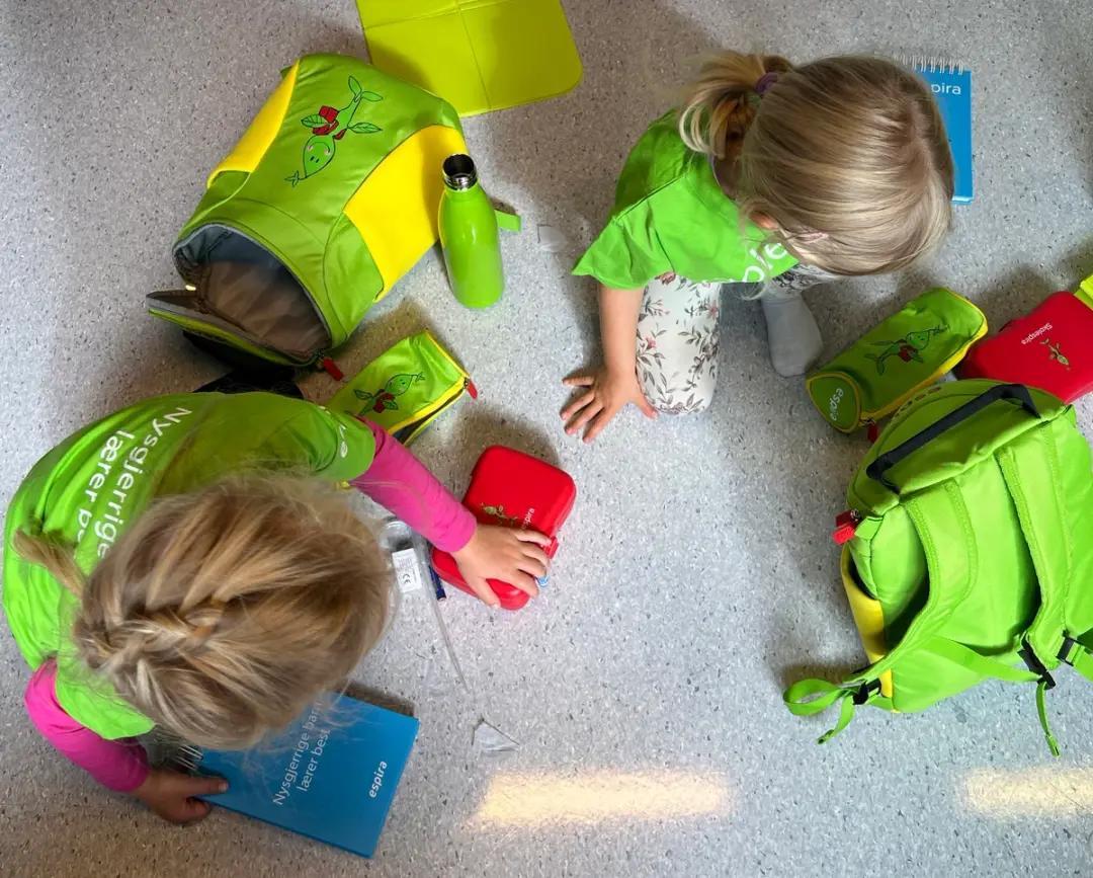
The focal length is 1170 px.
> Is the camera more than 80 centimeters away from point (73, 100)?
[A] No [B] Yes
[B] Yes
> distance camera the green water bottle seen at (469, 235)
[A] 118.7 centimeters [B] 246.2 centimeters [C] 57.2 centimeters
[A] 118.7 centimeters
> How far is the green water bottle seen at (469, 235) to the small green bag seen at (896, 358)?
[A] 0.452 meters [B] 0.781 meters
[A] 0.452 meters
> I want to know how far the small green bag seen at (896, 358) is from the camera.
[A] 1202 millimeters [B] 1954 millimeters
[A] 1202 millimeters
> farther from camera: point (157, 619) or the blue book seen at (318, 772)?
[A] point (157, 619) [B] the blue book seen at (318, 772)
[B] the blue book seen at (318, 772)
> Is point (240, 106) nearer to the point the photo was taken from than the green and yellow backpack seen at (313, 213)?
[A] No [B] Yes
[A] No
